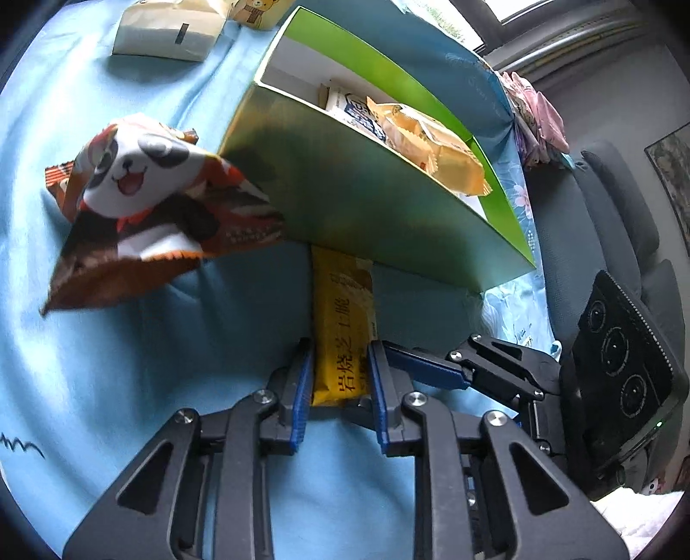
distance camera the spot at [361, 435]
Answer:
The z-distance from the camera to the spot at [361, 435] is 11.7 cm.
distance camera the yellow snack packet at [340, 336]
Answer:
The z-distance from the camera to the yellow snack packet at [340, 336] is 12.0 cm.
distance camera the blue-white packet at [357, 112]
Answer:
The z-distance from the camera to the blue-white packet at [357, 112] is 19.8 cm.
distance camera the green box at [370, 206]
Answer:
The z-distance from the camera to the green box at [370, 206] is 11.9 cm.
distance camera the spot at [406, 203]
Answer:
The z-distance from the camera to the spot at [406, 203] is 11.7 cm.
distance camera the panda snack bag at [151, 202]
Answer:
The z-distance from the camera to the panda snack bag at [151, 202] is 5.2 cm.
